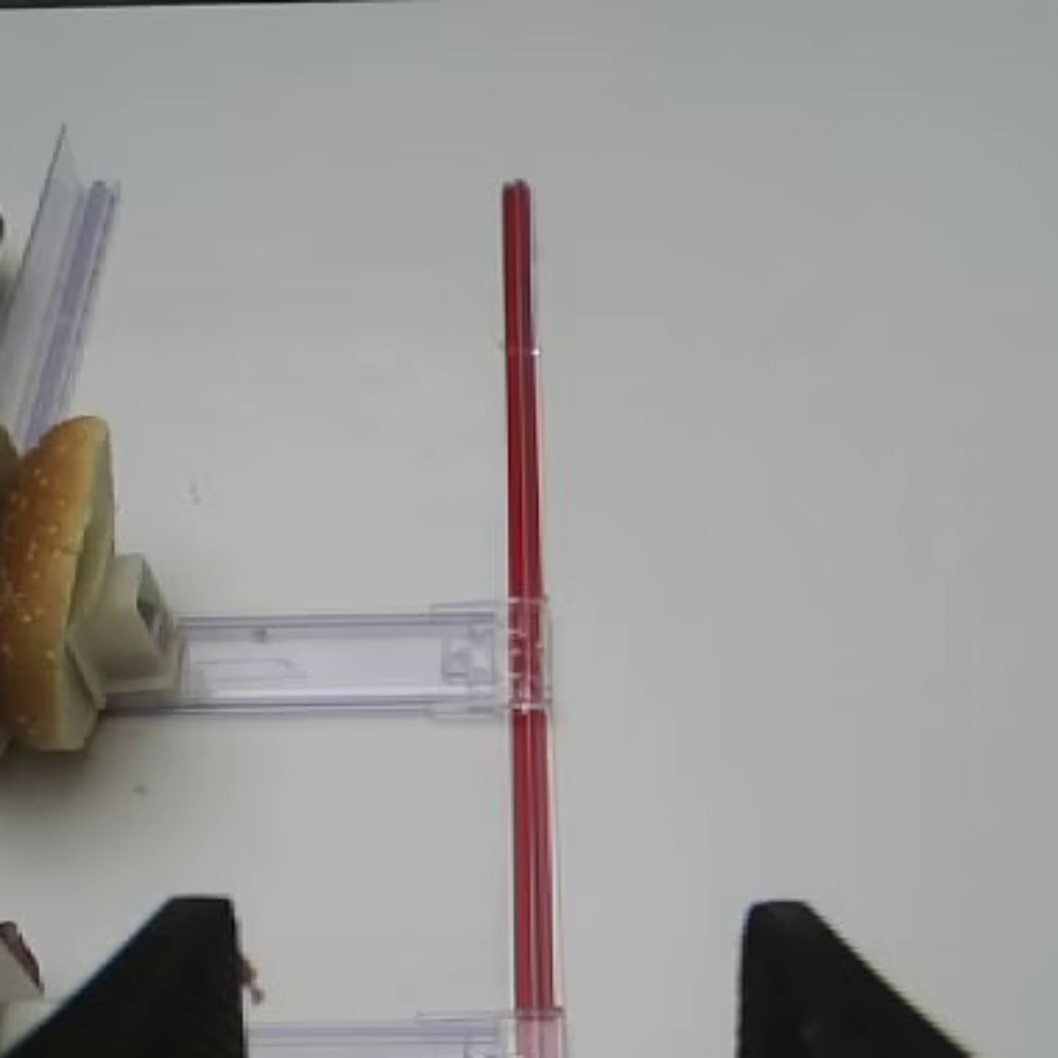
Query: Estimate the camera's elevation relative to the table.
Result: 33.7 centimetres.
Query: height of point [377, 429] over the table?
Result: 0.0 centimetres.
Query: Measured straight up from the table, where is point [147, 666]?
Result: 1.6 centimetres.
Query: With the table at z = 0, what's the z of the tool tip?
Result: 22.0 centimetres.
